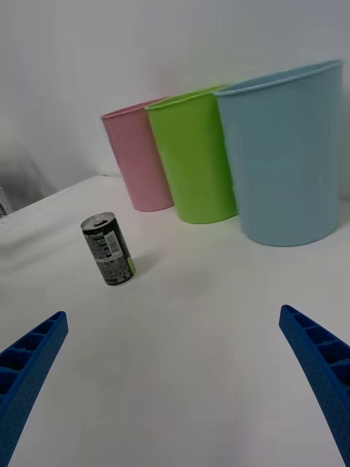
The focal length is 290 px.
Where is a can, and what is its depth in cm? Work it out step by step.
Pixel: (109, 249)
Endpoints: (95, 214), (121, 283)
Apparent size = √((121 − 95)² + (283 − 214)²) = 74 px
Real size ≈ 11.2 cm
Depth = focal length × real size ÷ apparent size = 290 × 11.2 ÷ 74 = 43.9 cm
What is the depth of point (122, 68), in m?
0.732
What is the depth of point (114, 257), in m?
0.419
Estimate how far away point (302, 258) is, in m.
0.387
